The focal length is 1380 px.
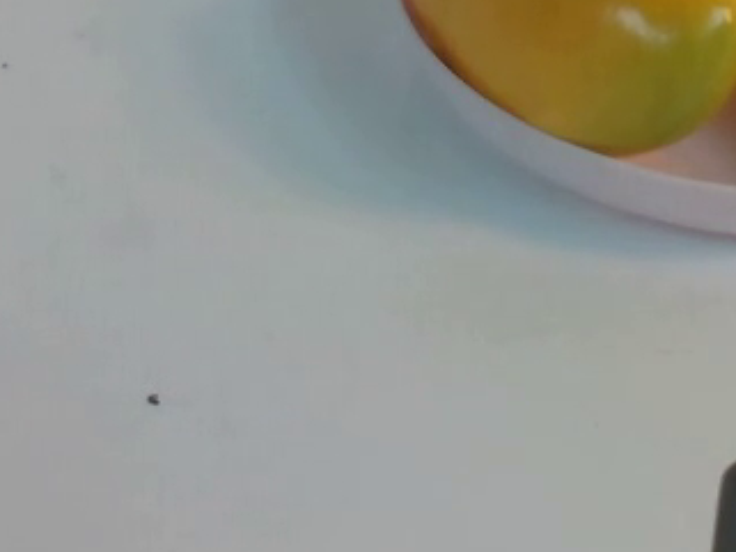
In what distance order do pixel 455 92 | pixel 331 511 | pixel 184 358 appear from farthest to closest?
pixel 455 92, pixel 184 358, pixel 331 511

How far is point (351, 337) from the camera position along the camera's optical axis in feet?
0.981

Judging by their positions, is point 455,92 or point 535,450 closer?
point 535,450

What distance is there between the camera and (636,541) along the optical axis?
26.2 cm

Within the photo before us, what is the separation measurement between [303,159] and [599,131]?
0.075 meters

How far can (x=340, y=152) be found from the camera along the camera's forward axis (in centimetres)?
34.7

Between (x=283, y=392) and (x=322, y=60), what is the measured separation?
122 mm

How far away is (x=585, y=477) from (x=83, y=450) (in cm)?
9.9

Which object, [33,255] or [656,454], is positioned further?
[33,255]

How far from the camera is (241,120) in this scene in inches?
14.02

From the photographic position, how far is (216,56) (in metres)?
0.377

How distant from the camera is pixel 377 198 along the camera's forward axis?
33.4 cm

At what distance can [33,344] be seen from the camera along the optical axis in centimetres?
29.6

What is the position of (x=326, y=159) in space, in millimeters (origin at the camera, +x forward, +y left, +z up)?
(345, 10, 29)

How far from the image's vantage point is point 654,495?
270 millimetres

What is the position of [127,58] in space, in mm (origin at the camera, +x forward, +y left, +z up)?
(375, 66, 60)

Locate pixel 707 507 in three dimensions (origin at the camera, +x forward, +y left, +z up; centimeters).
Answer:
(26.8, -6.4, -4.4)

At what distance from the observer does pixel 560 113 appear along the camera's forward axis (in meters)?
0.312

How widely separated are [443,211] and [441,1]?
0.050 metres

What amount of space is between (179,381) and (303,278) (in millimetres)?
41

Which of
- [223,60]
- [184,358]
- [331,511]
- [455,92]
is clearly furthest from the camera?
[223,60]

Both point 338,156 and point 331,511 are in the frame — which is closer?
point 331,511
